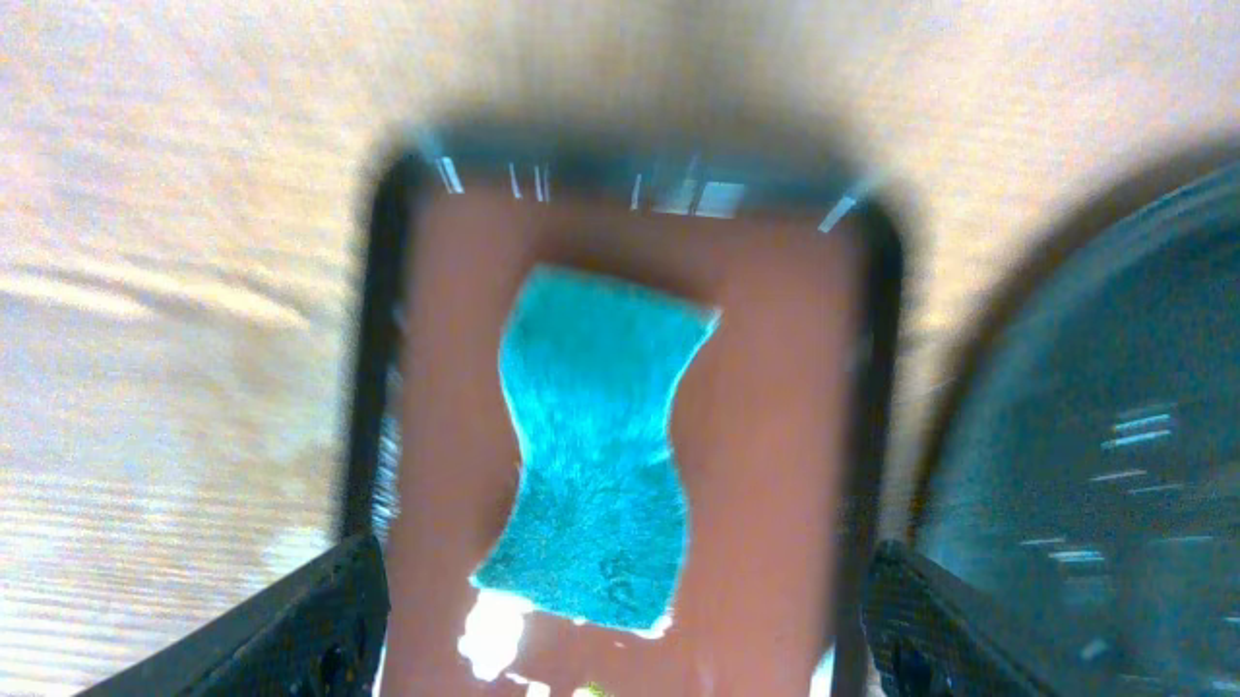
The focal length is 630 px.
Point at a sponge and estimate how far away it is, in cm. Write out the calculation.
Pixel: (605, 337)
Opposite edges: (570, 618), (616, 279)
Size in the image = √((616 - 570)² + (618 - 279)²) = 342 px
Physical size ≈ 12.1 cm
Distance = focal length · physical size / size in the image = 630 · 12.1 / 342 = 22.3 cm
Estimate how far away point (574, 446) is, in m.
0.224
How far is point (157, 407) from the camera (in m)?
0.248
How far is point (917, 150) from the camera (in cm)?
26.0
